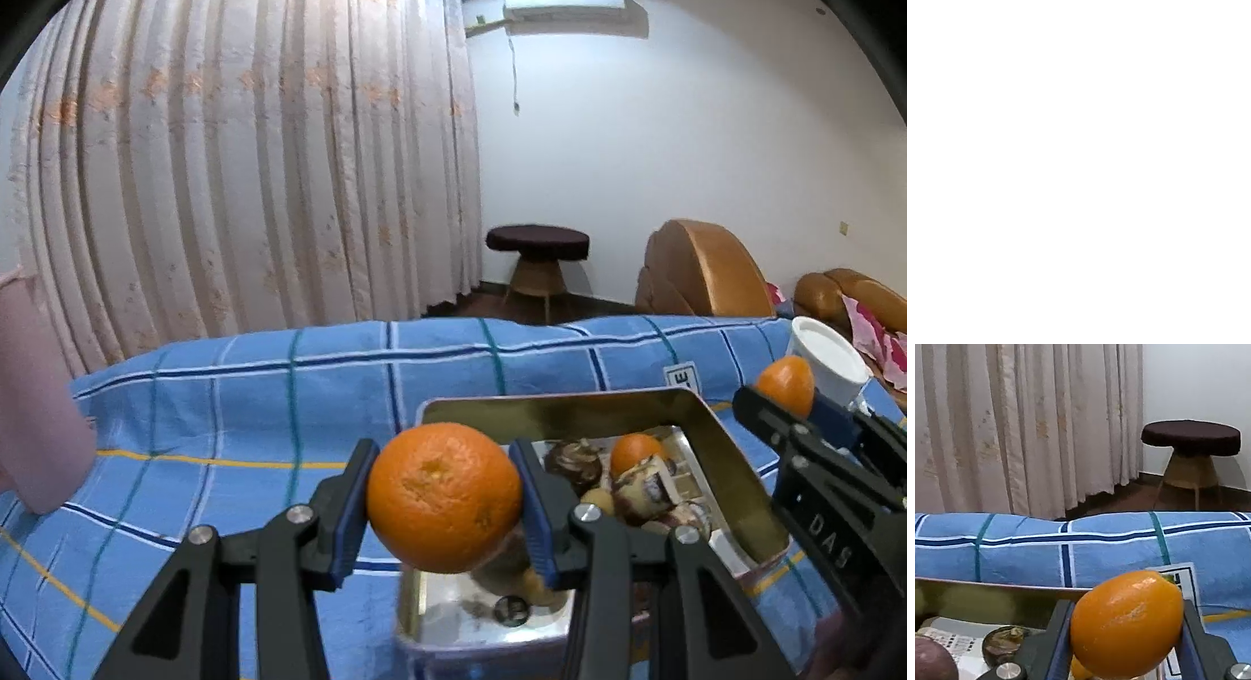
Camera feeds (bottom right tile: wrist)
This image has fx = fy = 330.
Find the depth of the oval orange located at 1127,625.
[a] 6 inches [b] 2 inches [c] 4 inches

c

